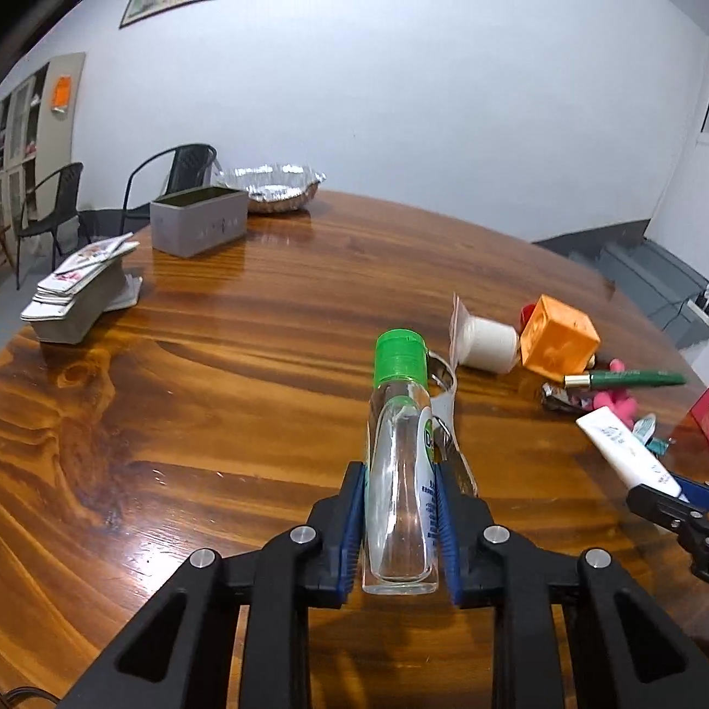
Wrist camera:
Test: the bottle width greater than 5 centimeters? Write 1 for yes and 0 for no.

0

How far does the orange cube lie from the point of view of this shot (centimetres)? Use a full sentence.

In camera coordinates, the orange cube has a depth of 26 centimeters.

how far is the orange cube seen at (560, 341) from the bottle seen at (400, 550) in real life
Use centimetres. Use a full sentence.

The estimated distance from the orange cube seen at (560, 341) to the bottle seen at (400, 550) is 23 centimeters.

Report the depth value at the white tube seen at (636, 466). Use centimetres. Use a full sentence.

The range from the camera to the white tube seen at (636, 466) is 17 centimeters.

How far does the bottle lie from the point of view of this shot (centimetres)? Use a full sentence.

The bottle has a depth from the camera of 9 centimeters.

